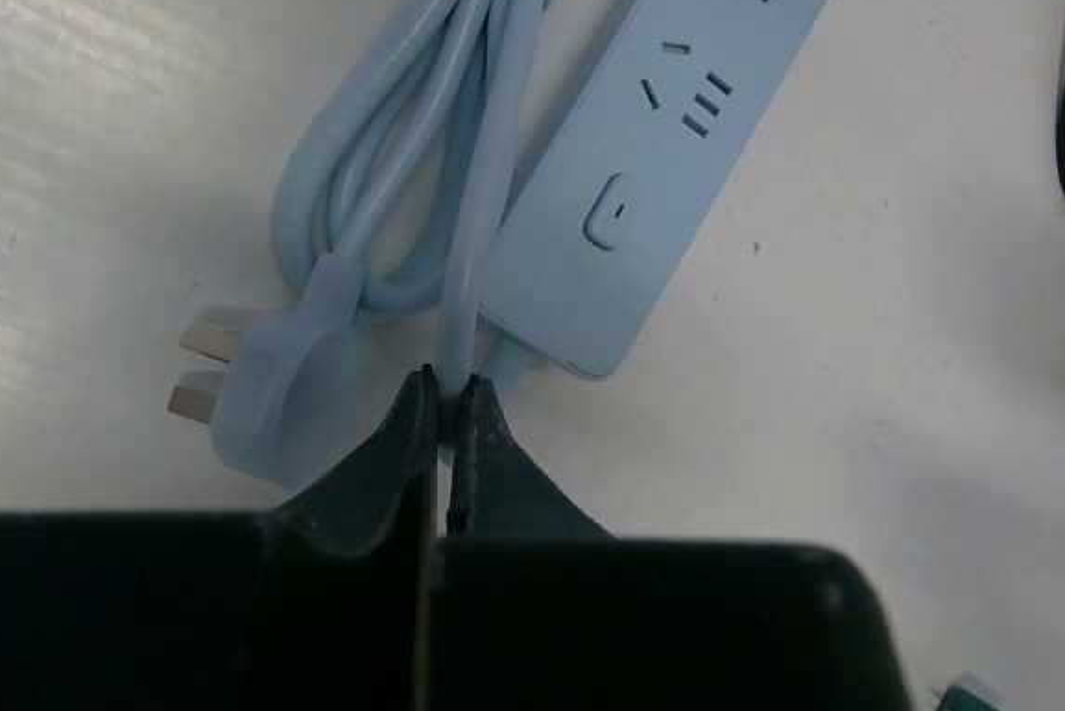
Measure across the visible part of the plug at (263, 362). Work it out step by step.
Real size ≈ 4.0 cm
Edges: (185, 347), (361, 381)
Size in the image = √((361 − 185)² + (381 − 347)²) = 179 px
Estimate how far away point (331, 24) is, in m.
0.167
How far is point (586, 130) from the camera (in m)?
0.169
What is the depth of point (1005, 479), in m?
0.329
